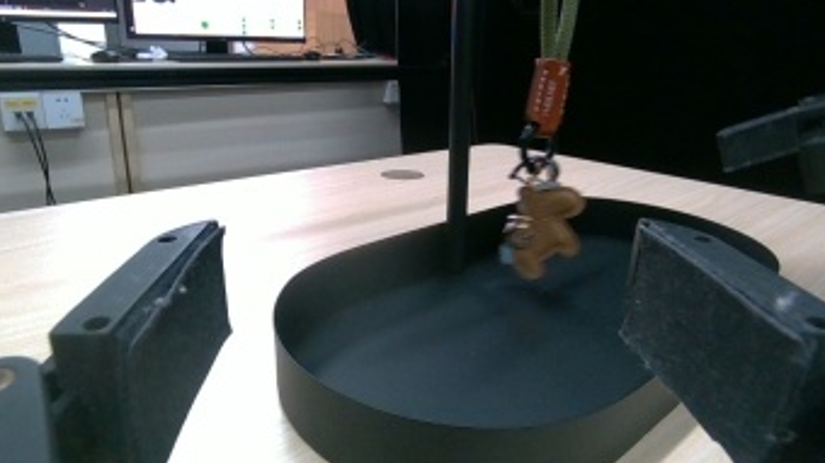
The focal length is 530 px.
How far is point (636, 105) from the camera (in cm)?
100.7
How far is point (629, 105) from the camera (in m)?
1.02
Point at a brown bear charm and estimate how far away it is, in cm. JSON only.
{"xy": [539, 233], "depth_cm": 29.3}
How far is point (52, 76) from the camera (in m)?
1.21
